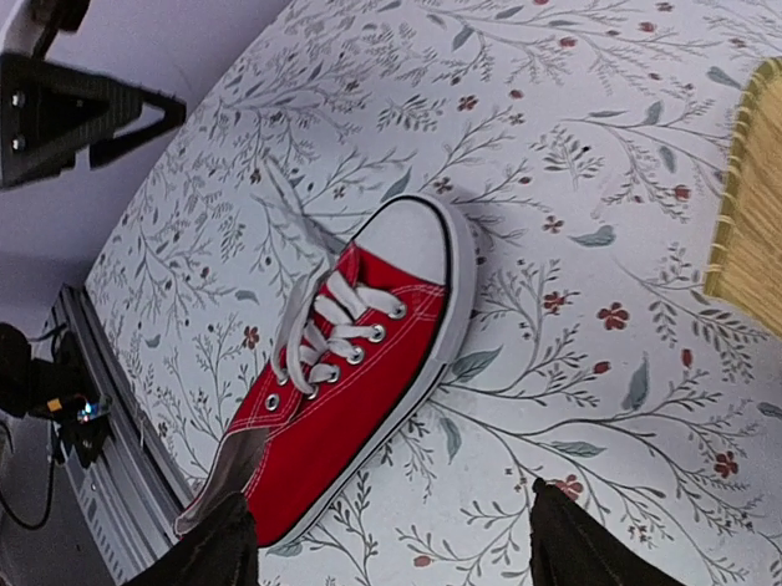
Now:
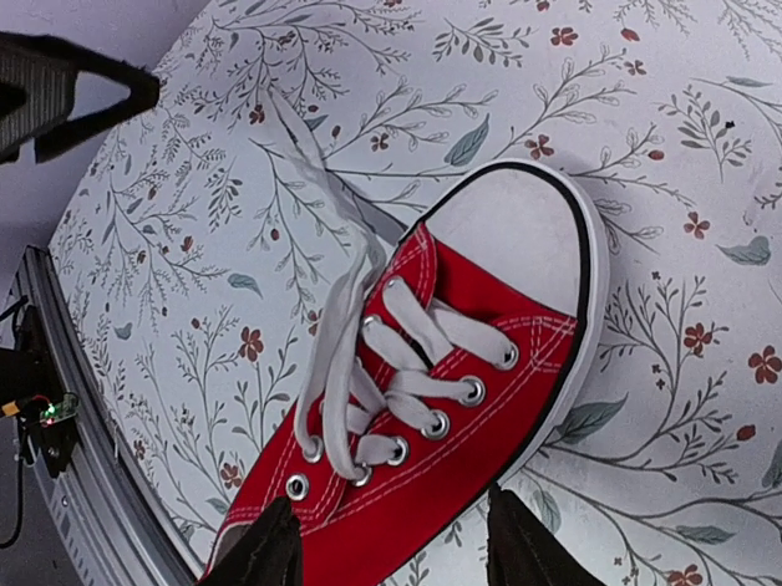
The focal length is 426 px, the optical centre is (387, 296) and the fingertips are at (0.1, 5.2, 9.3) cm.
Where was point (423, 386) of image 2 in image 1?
[348, 332]
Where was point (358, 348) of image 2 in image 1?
[310, 313]
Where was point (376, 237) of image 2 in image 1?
[333, 256]
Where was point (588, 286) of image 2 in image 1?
[450, 265]
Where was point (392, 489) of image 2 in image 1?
[330, 397]
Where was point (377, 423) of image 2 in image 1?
[322, 358]
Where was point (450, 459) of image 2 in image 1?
[365, 377]
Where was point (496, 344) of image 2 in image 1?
[391, 302]
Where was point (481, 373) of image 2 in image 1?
[382, 321]
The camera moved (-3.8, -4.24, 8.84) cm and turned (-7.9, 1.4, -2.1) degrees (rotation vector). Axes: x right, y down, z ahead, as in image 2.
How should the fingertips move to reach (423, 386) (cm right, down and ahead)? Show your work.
In image 1: (348, 332)
Lens distortion: small
Without the rotation = (348, 332) rotated by (7.9, -1.4, 2.1) degrees = (337, 272)
Disparity in y = 272 − 386 = -114 px
Pixels from centre = 272 − 296 = -24 px
Depth = (focal length × move down − pixels from centre × move ahead) ÷ disparity = (426 × (-4.24) − (-24) × 8.84) ÷ (-114) = (-1806.24 − (-212.16)) ÷ (-114) = -1594.08 ÷ (-114) = 14.0 cm
Right of the camera = (x − centre x) × depth ÷ focal length = (423 − 387) × 14.0 ÷ 426 = 1.2 cm
Down from the camera = (y − centre y) × depth ÷ focal length = (386 − 296) × 14.0 ÷ 426 = 3.0 cm
Offset = (right, down, depth) − fingertips = (1.2, 3.0, 14.0) − (0.1, 5.2, 9.3) = (1.1, -2.2, 4.7) cm
Between the fingers? no
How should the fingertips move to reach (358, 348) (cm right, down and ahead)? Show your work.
In image 1: (310, 313)
Lens distortion: small
Without the rotation = (310, 313) rotated by (7.9, -1.4, 2.1) degrees = (299, 251)
Disparity in y = 251 − 348 = -97 px
Pixels from centre = 251 − 296 = -45 px
Depth = (focal length × move down − pixels from centre × move ahead) ÷ disparity = (426 × (-4.24) − (-45) × 8.84) ÷ (-97) = (-1806.24 − (-397.8)) ÷ (-97) = -1408.44 ÷ (-97) = 14.5 cm
Right of the camera = (x − centre x) × depth ÷ focal length = (358 − 387) × 14.5 ÷ 426 = -1.0 cm
Down from the camera = (y − centre y) × depth ÷ focal length = (348 − 296) × 14.5 ÷ 426 = 1.8 cm
Offset = (right, down, depth) − fingertips = (-1.0, 1.8, 14.5) − (0.1, 5.2, 9.3) = (-1.1, -3.4, 5.2) cm
Between the fingers? no
